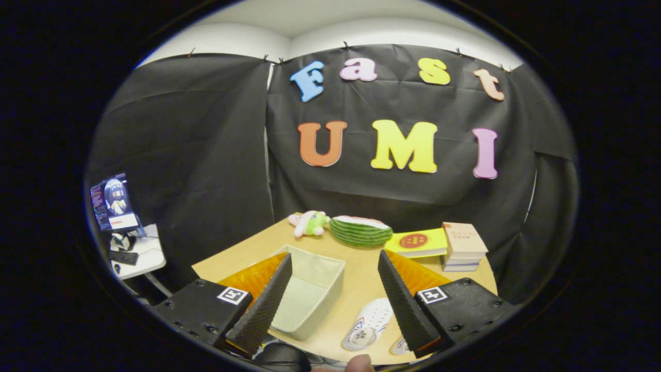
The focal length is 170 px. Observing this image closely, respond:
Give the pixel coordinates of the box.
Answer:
[310,289]

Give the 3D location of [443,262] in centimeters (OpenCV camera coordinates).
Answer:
(42.8, 32.0, 52.1)

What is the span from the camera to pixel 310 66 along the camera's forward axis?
98.8 cm

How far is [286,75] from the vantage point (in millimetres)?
1095

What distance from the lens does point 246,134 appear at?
41.85 inches

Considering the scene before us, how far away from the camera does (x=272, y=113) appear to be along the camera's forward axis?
3.750ft

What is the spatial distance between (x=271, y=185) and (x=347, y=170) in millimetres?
631

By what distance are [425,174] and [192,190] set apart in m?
1.421

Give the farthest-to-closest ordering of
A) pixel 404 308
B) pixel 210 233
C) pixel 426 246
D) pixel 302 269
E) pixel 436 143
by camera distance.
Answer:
1. pixel 210 233
2. pixel 436 143
3. pixel 426 246
4. pixel 302 269
5. pixel 404 308

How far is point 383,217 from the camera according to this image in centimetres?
93.0

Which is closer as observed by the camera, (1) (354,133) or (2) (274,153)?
(1) (354,133)

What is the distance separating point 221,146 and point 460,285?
4.267 ft

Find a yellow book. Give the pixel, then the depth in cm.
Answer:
(417, 242), 61.5 cm

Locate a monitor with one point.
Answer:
(114,202)

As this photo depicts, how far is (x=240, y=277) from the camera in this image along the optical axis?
0.088 m

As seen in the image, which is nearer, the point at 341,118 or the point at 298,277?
the point at 298,277

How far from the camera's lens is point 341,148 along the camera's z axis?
0.975 m

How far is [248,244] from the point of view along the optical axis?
2.420 feet

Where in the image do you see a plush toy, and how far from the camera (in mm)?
(310,223), 787 mm

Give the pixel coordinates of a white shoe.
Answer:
(367, 324)

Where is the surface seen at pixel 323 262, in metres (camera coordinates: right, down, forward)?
(-0.033, 0.212, 0.411)

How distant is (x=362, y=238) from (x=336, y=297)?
331 mm

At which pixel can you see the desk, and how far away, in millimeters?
(242, 261), 590 millimeters
